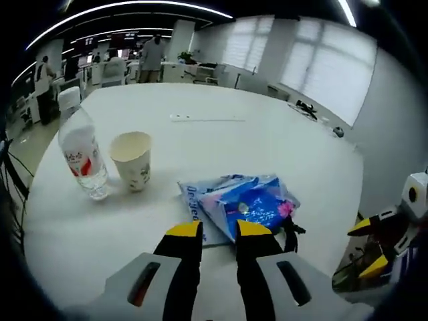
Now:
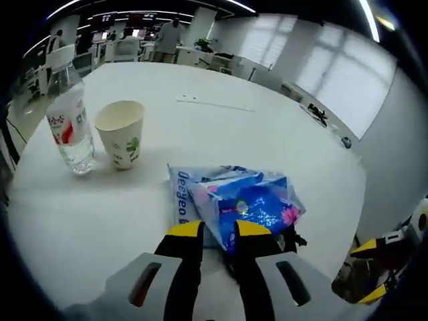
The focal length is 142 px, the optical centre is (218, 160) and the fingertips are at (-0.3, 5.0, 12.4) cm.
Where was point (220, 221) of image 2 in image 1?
[228, 221]
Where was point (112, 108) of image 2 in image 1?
[122, 139]
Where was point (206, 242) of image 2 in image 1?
[215, 240]
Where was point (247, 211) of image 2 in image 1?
[248, 210]
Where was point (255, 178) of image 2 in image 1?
[251, 183]
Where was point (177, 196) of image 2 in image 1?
[190, 206]
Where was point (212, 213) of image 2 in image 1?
[221, 215]
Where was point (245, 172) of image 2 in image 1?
[242, 178]
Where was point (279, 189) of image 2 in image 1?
[273, 188]
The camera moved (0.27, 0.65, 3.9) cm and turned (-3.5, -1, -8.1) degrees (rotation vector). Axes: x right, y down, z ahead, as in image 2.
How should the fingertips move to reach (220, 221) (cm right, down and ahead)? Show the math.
In image 1: (228, 221)
Lens distortion: small
Corrected for the turn = (228, 221) rotated by (3.5, 1, 8.1) degrees = (222, 212)
Shift in y = 212 - 221 = -9 px, too small to triangulate
Depth by eye: about 13.4 cm
Right of the camera: about 0.2 cm
Down from the camera: about 6.2 cm
Offset = (right, down, depth) - fingertips = (0.2, 6.2, 13.4) - (-0.3, 5.0, 12.4) = (0.5, 1.2, 1.0) cm
Would closing now pinch that exact spot? maybe
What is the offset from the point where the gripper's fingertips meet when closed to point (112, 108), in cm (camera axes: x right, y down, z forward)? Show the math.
In image 1: (122, 139)
Lens distortion: too large to triangulate
Depth by eye: about 14.6 cm
Right of the camera: about -14.8 cm
Down from the camera: about -7.2 cm
Offset = (right, down, depth) - fingertips = (-14.8, -7.2, 14.6) - (-0.3, 5.0, 12.4) = (-14.5, -12.2, 2.2) cm
Would closing now pinch that exact spot? no
